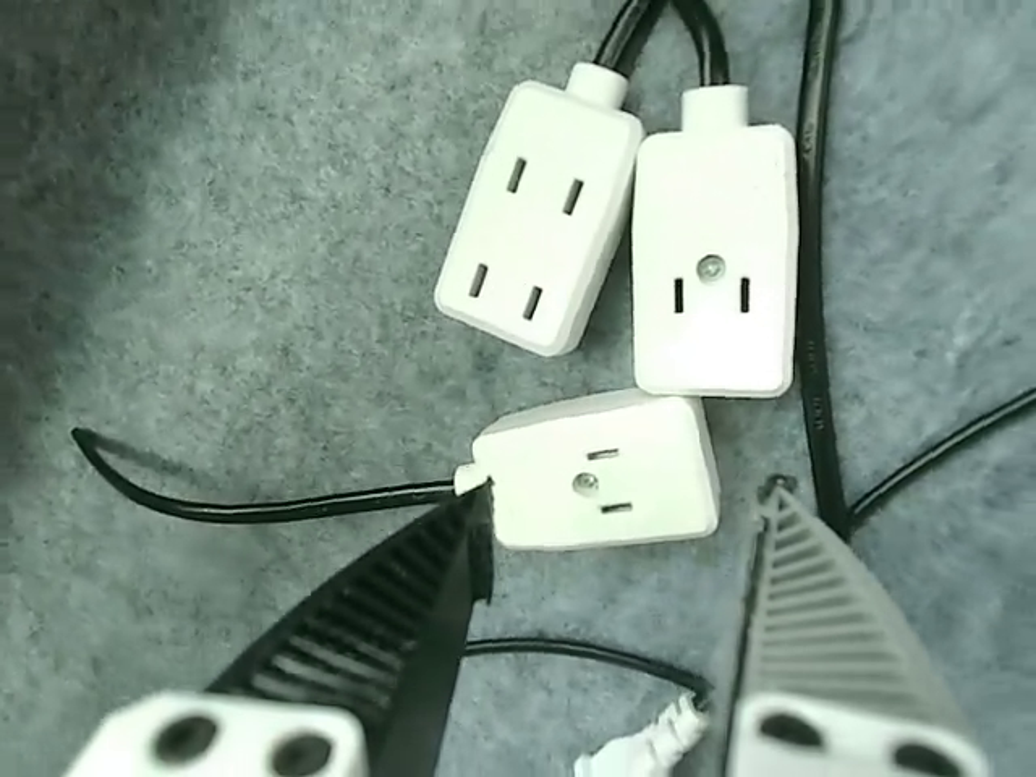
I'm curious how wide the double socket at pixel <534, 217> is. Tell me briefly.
Roughly 3.0 cm.
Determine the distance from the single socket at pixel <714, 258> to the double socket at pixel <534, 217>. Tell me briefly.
3.4 cm or so.
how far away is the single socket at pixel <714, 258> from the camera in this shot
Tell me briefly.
Around 13.5 cm.
